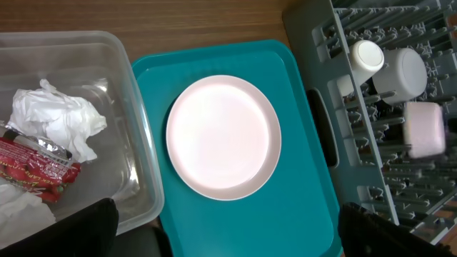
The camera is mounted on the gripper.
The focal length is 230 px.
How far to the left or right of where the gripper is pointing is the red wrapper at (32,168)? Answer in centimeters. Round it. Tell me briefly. Probably 20 centimeters to the left.
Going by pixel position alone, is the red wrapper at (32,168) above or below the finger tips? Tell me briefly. In the 2D image, the red wrapper at (32,168) is above the finger tips.
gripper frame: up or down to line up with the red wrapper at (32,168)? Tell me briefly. It's down in the gripper's frame.
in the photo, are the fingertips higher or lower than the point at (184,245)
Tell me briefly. The fingertips are higher in the photo.
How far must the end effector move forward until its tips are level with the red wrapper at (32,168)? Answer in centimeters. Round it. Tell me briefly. Around 12 centimeters forward.
